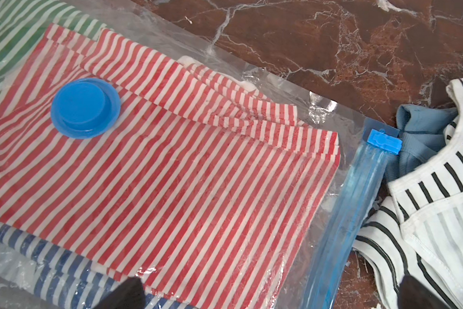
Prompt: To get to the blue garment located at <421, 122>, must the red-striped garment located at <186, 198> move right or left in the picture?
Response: right

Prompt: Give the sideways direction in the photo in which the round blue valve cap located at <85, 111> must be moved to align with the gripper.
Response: right

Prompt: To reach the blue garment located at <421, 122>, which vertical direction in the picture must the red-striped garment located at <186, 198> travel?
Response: up

